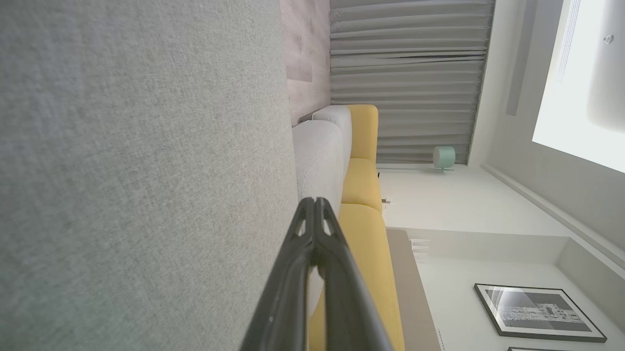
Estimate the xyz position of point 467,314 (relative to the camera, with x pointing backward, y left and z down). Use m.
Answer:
(-1.498, -1.004, 0.837)

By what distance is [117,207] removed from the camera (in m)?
0.10

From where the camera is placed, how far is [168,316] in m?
0.13

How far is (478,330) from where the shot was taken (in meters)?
1.39

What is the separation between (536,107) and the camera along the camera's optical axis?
2513 millimetres

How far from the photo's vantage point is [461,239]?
1955mm

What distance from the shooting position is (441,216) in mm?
2176

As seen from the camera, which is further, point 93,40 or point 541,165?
point 541,165

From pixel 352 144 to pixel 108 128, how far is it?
2850 mm

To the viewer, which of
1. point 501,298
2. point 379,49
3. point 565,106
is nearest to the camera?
point 501,298

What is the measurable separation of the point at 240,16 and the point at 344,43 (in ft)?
11.77

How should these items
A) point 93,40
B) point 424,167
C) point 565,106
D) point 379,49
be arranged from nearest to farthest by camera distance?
1. point 93,40
2. point 565,106
3. point 379,49
4. point 424,167

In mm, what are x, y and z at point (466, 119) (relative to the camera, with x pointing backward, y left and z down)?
(-3347, -2208, -952)

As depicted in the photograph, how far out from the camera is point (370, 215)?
1633mm

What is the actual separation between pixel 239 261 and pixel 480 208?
8.887 feet

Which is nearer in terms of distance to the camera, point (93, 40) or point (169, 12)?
point (93, 40)

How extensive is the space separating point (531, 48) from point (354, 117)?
2180 mm

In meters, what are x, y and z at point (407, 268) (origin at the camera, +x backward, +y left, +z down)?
(-1.567, -0.636, 0.552)

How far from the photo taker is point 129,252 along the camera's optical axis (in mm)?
110

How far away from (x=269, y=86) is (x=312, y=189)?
44.0cm

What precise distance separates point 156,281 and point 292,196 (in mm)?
265

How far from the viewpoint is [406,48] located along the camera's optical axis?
314.8 centimetres

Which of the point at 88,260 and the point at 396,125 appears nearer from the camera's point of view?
the point at 88,260
